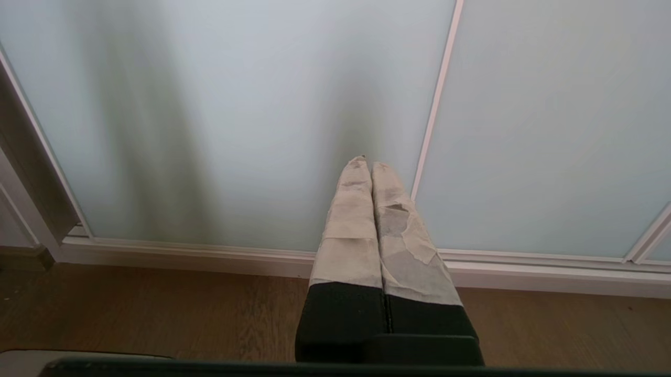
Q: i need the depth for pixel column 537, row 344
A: Roughly 81.2cm
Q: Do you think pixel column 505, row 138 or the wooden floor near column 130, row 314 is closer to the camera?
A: Pixel column 505, row 138
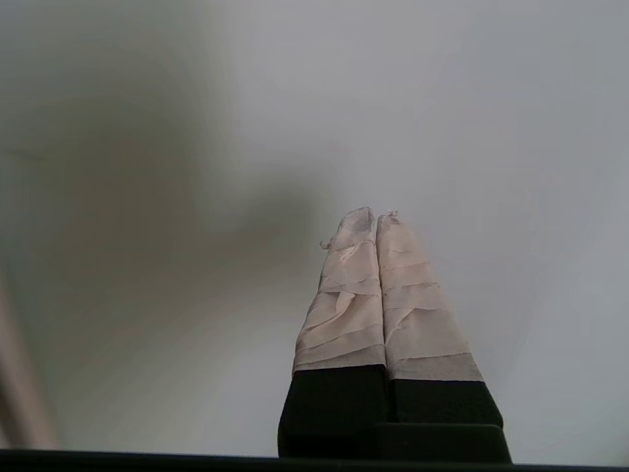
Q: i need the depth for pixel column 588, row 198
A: Roughly 24.4cm
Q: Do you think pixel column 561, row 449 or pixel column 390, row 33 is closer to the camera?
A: Pixel column 390, row 33
